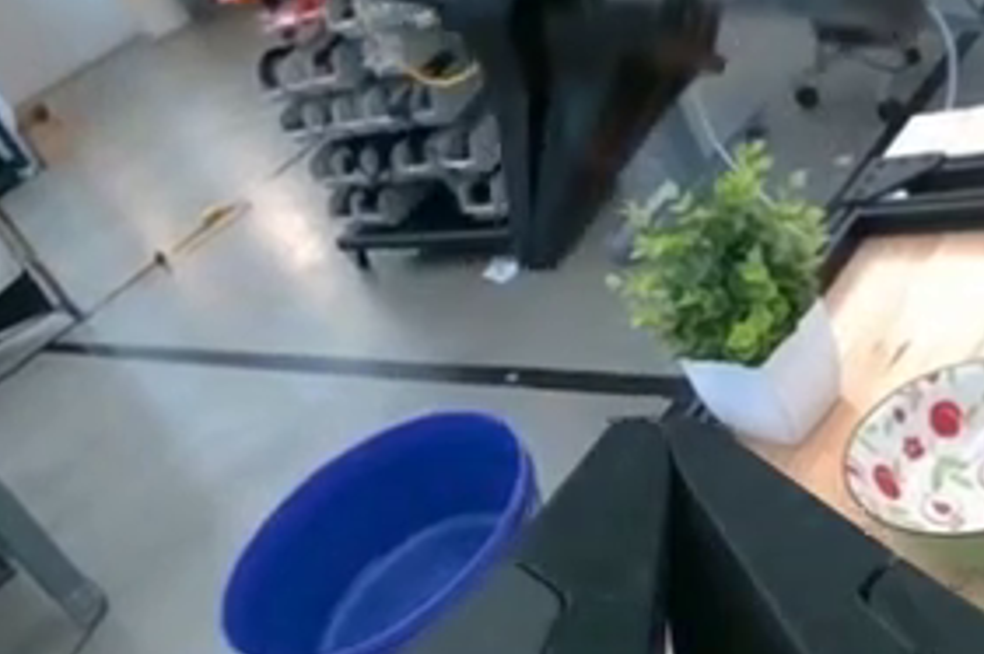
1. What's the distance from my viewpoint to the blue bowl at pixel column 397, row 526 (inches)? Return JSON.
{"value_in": 17.4}
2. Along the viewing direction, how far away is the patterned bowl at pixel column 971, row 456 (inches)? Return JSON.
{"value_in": 22.4}
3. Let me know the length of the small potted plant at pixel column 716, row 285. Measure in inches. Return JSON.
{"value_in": 6.0}
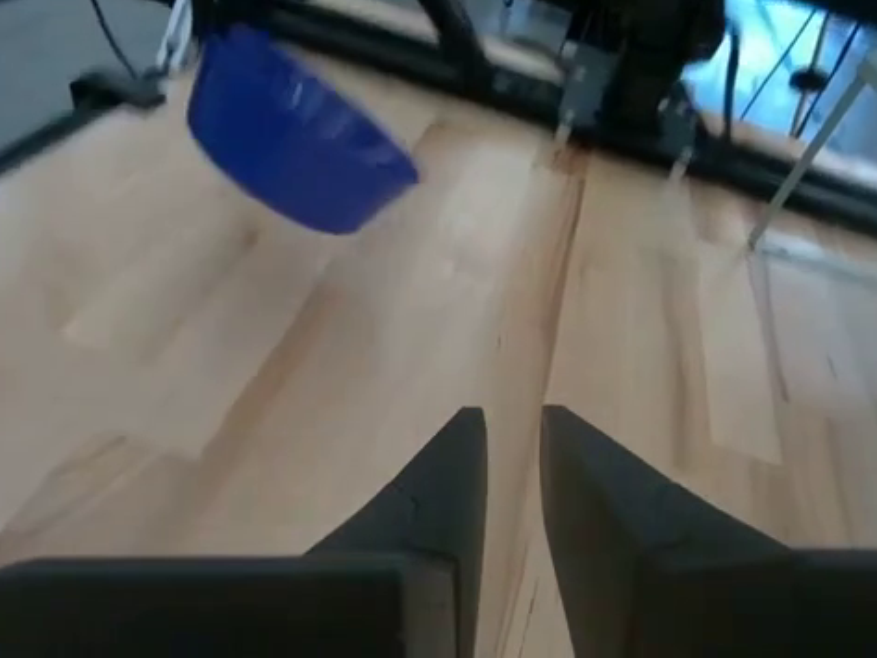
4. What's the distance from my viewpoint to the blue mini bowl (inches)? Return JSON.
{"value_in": 9.4}
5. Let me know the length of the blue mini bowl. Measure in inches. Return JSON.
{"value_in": 3.7}
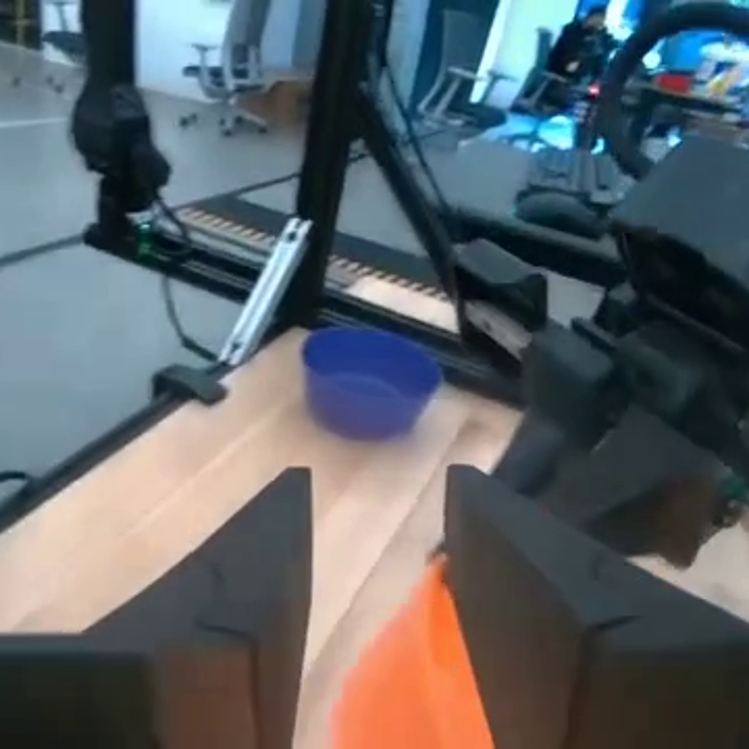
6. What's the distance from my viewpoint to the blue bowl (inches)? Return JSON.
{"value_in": 23.7}
